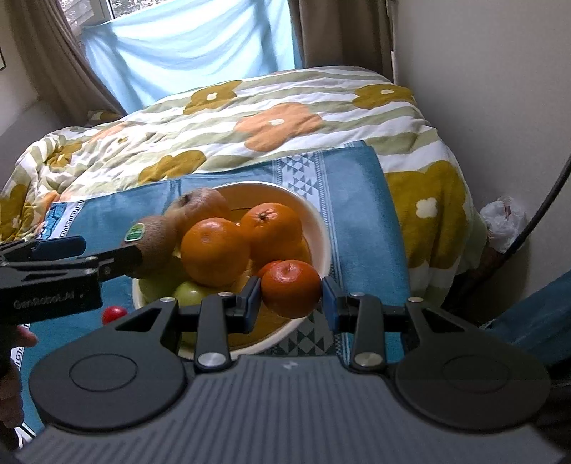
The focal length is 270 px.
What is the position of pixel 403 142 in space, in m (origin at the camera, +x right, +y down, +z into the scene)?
(0.304, -0.208, 0.641)

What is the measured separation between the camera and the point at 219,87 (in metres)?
1.11

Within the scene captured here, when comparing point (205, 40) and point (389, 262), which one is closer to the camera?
point (389, 262)

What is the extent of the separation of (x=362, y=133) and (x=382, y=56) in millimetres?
803

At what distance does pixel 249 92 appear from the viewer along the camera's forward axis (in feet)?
3.37

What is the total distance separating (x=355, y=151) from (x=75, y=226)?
49.9 cm

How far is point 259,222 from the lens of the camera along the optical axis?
0.768ft

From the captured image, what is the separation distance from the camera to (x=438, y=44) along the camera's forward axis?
0.70 metres

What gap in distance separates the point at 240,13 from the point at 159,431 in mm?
1645

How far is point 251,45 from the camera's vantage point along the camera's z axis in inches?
50.70

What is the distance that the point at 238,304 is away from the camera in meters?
0.10

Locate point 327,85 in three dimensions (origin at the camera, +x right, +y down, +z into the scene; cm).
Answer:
(15.5, -54.9, 97.3)

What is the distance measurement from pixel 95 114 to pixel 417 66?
6.361 feet

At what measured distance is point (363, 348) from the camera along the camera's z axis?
6.2 cm

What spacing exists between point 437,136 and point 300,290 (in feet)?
2.18

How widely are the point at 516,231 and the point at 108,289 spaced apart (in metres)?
0.85

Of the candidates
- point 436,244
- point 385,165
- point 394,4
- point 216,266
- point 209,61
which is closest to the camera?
point 216,266

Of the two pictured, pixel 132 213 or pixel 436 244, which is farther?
pixel 436 244

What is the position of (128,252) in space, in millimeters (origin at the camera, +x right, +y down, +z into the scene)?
(-116, 23, 166)

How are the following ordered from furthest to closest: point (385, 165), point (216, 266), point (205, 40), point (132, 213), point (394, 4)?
1. point (205, 40)
2. point (394, 4)
3. point (385, 165)
4. point (132, 213)
5. point (216, 266)

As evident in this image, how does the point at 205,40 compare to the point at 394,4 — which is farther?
the point at 205,40

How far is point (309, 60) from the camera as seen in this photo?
48.77 inches

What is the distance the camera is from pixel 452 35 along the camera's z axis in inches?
23.56
